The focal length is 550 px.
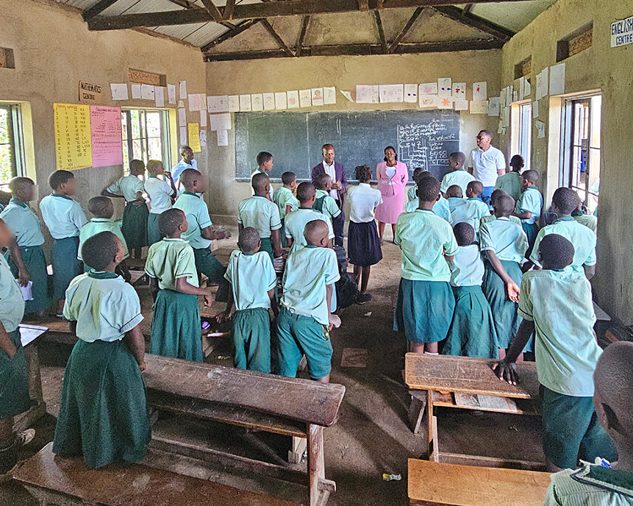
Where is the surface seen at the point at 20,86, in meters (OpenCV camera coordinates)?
(-2.63, -1.48, 4.95)

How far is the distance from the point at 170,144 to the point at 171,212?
198 inches

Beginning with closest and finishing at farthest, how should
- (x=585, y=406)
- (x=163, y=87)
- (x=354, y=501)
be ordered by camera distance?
(x=585, y=406)
(x=354, y=501)
(x=163, y=87)

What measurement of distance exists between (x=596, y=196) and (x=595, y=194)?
0.06 feet

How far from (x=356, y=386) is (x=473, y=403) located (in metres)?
1.12

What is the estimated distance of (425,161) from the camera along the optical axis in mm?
8107

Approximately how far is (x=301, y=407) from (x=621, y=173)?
8.82 ft

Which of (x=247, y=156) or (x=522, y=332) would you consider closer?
(x=522, y=332)

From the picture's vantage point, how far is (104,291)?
2.19 metres

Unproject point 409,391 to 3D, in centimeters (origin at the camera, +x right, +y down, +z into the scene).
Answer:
(56, 84, 328)

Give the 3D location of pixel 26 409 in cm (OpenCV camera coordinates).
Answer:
(-149, 80, 285)

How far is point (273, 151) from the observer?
28.3ft

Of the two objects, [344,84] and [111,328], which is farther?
[344,84]

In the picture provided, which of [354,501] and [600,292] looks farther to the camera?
[600,292]

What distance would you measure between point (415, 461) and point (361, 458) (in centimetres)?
72

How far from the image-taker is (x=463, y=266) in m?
3.22

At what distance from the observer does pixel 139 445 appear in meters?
2.33

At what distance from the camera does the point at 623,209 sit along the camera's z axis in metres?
3.52

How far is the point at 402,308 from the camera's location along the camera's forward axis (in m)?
3.36

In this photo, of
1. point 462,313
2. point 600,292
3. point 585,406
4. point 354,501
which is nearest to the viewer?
point 585,406

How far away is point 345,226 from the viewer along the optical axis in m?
8.74

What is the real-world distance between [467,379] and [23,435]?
2.32 m

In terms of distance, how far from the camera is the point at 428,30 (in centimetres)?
773
